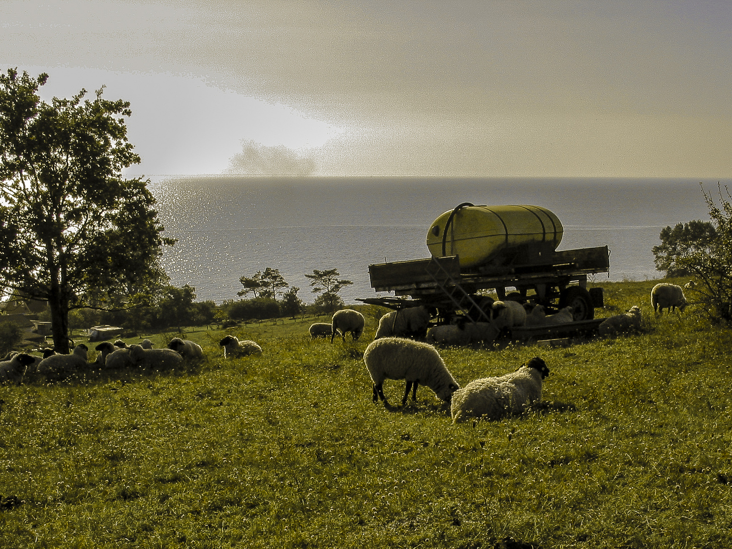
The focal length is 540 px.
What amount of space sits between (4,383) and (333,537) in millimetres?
15886

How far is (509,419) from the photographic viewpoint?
10166 millimetres

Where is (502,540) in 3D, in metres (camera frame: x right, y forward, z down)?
(1.51, 5.97, 2.94)

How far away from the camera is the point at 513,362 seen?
15570 mm

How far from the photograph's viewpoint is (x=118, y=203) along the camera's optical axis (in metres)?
22.2

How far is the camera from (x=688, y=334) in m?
16.6

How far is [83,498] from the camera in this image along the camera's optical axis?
796cm

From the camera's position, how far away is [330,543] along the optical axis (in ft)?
20.4

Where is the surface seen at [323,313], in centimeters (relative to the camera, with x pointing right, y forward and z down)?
(-628, 7991, 577)

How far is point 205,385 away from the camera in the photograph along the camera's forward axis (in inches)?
622

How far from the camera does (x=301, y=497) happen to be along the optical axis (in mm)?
7442

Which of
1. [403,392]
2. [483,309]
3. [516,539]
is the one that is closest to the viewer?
[516,539]

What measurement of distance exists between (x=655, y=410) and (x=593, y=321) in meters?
10.1

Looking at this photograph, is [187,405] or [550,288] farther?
[550,288]

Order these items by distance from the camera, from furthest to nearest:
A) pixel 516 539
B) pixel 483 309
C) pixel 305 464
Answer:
pixel 483 309, pixel 305 464, pixel 516 539

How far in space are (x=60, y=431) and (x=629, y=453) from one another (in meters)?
10.9

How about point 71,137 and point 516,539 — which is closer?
point 516,539

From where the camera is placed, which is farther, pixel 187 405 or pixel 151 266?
pixel 151 266

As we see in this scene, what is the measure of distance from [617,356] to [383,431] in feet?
29.1

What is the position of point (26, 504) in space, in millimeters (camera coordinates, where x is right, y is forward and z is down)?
(-4914, 7802, 3326)

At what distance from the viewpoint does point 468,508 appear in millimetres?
6657

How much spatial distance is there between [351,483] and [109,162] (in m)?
19.3

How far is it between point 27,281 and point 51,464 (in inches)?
575
